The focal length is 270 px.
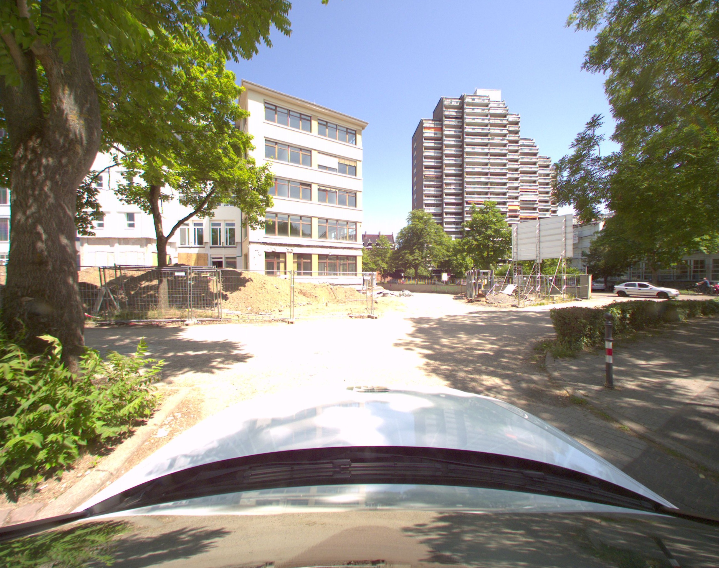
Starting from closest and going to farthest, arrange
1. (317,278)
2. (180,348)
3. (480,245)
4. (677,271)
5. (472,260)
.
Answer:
(180,348)
(317,278)
(480,245)
(677,271)
(472,260)

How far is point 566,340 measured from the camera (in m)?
5.83

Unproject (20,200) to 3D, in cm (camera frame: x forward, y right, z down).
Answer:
(259, -332, -78)

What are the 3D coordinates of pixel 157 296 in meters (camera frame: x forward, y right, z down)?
(10.23, -7.88, 0.52)

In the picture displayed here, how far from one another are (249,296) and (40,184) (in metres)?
12.4

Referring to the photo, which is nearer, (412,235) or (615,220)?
(615,220)

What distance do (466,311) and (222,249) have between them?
2926 centimetres

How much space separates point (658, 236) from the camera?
9852 millimetres

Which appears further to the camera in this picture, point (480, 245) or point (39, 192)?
point (480, 245)

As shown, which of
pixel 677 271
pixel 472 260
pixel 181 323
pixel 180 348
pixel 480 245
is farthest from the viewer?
pixel 472 260

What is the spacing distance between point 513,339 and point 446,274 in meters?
64.5

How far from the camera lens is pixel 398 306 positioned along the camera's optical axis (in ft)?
56.2

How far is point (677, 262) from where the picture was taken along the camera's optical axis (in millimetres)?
37895

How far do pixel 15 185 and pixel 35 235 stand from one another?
50 centimetres

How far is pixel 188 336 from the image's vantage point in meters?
7.69

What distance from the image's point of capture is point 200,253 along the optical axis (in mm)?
32311

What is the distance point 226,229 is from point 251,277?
65.6ft

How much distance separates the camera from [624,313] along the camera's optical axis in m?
7.15

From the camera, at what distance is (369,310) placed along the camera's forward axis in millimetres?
14745

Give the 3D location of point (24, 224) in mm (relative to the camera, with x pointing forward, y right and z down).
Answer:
(2596, -3285, -553)

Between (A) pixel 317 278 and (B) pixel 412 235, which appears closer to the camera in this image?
(A) pixel 317 278

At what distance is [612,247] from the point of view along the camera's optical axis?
3824 centimetres

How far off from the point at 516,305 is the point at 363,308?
31.2 feet
